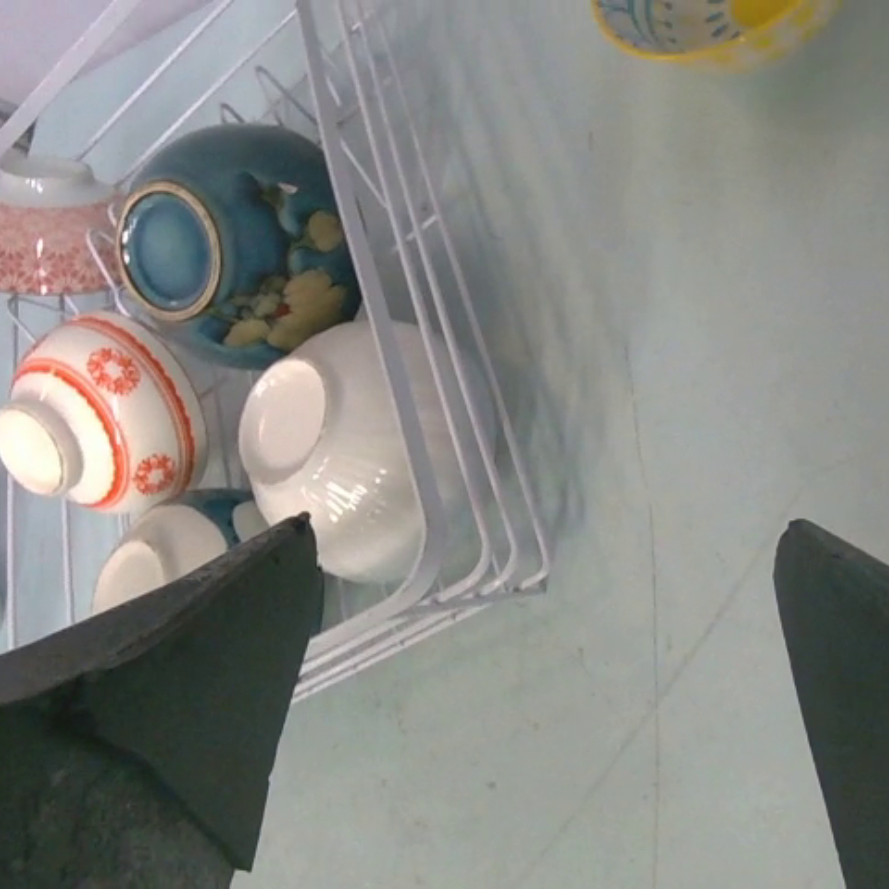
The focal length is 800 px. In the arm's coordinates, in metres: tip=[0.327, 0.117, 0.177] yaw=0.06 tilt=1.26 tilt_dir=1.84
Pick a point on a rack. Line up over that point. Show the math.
Rack: at (386, 176)
Going straight down, the gripper lands at: (803, 609)
Offset right in the picture ≈ -0.203 m
Offset up in the picture ≈ 0.247 m
Picture right, in the arm's axes = (cos(yaw), sin(yaw)) = (cos(0.06), sin(0.06)) = (0.998, 0.060)
Picture up, in the arm's axes = (-sin(yaw), cos(yaw)) = (-0.060, 0.998)
Move = offset right * picture right + offset up * picture up = -0.203 * (0.998, 0.060) + 0.247 * (-0.060, 0.998) = (-0.217, 0.234) m
Goal = tip + move = (0.327, 0.117) + (-0.217, 0.234) = (0.110, 0.351) m
Length of the move = sqrt((-0.217)^2 + 0.234^2) = 0.319 m
Lined up before the move (within 0.02 m)? 0.319 >= 0.02, so no
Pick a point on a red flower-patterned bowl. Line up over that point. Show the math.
Red flower-patterned bowl: at (102, 430)
Going straight down, the gripper lands at: (803, 609)
Offset right in the picture ≈ -0.304 m
Offset up in the picture ≈ 0.093 m
Picture right, in the arm's axes = (cos(yaw), sin(yaw)) = (cos(0.06), sin(0.06)) = (0.998, 0.060)
Picture up, in the arm's axes = (-sin(yaw), cos(yaw)) = (-0.060, 0.998)
Move = offset right * picture right + offset up * picture up = -0.304 * (0.998, 0.060) + 0.093 * (-0.060, 0.998) = (-0.309, 0.075) m
Goal = tip + move = (0.327, 0.117) + (-0.309, 0.075) = (0.018, 0.192) m
Length of the move = sqrt((-0.309)^2 + 0.075^2) = 0.318 m
Lined up before the move (within 0.02 m)? 0.318 >= 0.02, so no
